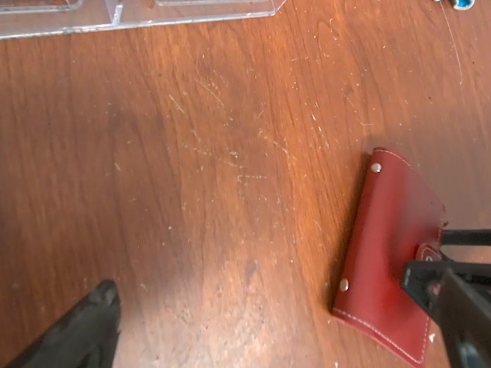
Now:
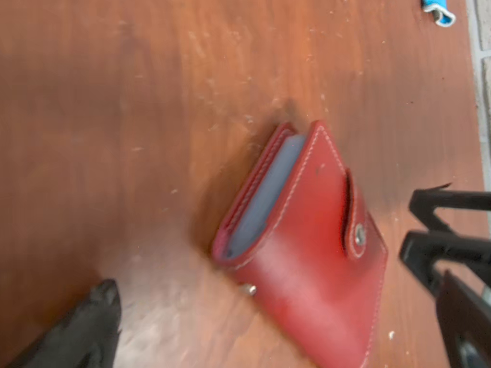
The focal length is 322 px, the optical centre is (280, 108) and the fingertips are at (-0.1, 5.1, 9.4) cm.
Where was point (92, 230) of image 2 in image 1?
[104, 268]
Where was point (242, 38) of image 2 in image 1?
[219, 86]
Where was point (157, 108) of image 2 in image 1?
[147, 163]
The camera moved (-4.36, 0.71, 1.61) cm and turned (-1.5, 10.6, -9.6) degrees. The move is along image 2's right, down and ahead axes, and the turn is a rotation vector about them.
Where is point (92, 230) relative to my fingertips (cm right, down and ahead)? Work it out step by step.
Match in image 1: (104, 268)
Lens distortion: small
Without the rotation = (104, 268) rotated by (1.5, -10.6, 9.6) degrees = (-8, 238)
Disparity in x = -8 - 92 = -100 px
Pixels from centre = -8 - 280 = -288 px
Depth = (focal length × move right - pixels from centre × move ahead) / disparity = (322 × (-4.36) - (-288) × 1.61) / (-100) = (-1403.92 - (-463.68)) / (-100) = -940.24 / (-100) = 9.4 cm
Right of the camera ≈ -5.5 cm
Down from the camera ≈ 3.3 cm
Offset = (right, down, depth) - fingertips = (-5.5, 3.3, 9.4) - (-0.1, 5.1, 9.4) = (-5.4, -1.8, 0.0) cm
Is that point where the fingertips would close? no
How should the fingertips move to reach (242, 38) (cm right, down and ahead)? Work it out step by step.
Match in image 1: (219, 86)
Lens distortion: small
Without the rotation = (219, 86) rotated by (1.5, -10.6, 9.6) degrees = (160, 61)
Disparity in x = 160 - 242 = -82 px
Pixels from centre = 160 - 280 = -120 px
Depth = (focal length × move right - pixels from centre × move ahead) / disparity = (322 × (-4.36) - (-120) × 1.61) / (-82) = (-1403.92 - (-193.2)) / (-82) = -1210.72 / (-82) = 14.8 cm
Right of the camera ≈ -1.7 cm
Down from the camera ≈ -3.0 cm
Offset = (right, down, depth) - fingertips = (-1.7, -3.0, 14.8) - (-0.1, 5.1, 9.4) = (-1.6, -8.1, 5.4) cm
Is that point where the fingertips would close? no
